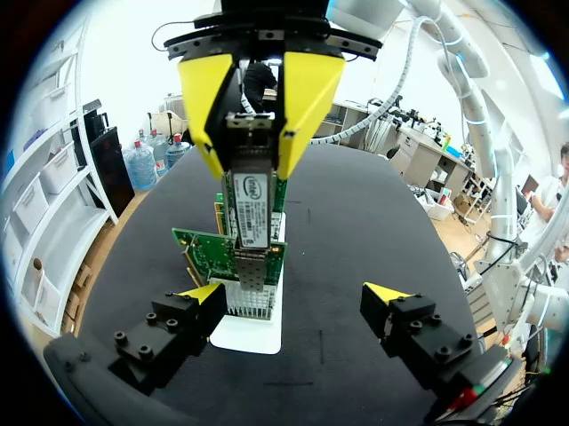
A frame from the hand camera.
The surface at (x=340, y=254) appears at a camera distance of 288 mm.
The estimated distance from the surface at (x=243, y=360) to the ribbed metal network port at (x=252, y=297) is 95 mm.
Comparing the ribbed metal network port at (x=252, y=297) and the slim silver metal optical module at (x=251, y=209), the more distant object is the ribbed metal network port.
From the camera, the surface at (x=350, y=177) is more distant than the green circuit card at (x=205, y=250) by 374 mm.
Checking the surface at (x=420, y=108) against the surface at (x=315, y=166), the one with less depth is the surface at (x=315, y=166).
